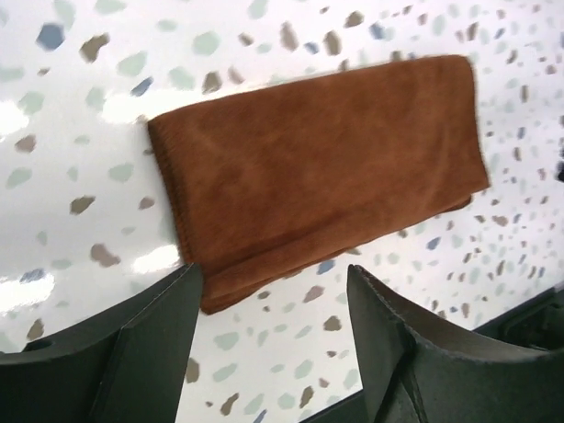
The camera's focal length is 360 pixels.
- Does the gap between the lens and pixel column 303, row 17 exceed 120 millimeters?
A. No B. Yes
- B
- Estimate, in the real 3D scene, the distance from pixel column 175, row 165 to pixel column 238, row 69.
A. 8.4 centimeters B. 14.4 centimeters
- A
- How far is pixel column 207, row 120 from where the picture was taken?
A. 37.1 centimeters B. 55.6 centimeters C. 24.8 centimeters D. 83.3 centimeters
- C
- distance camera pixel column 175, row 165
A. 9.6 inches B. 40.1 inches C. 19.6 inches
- A
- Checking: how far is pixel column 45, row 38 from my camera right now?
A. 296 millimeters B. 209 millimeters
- B
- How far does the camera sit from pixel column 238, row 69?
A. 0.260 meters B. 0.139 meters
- A
